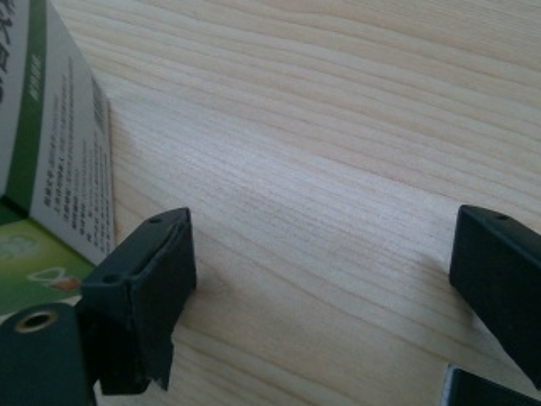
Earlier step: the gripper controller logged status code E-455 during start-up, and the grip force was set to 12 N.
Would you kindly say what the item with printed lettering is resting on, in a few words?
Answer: On a wood-grain tabletop
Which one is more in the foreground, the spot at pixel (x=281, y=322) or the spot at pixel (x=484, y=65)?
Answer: the spot at pixel (x=281, y=322)
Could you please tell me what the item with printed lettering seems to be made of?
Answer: It seems to be made of printed cardboard.
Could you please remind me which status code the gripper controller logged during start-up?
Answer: The gripper controller logged status code E-455.
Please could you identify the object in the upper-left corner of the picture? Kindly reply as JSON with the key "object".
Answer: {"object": "green and white box"}
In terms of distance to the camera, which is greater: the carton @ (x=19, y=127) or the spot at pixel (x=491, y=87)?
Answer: the spot at pixel (x=491, y=87)
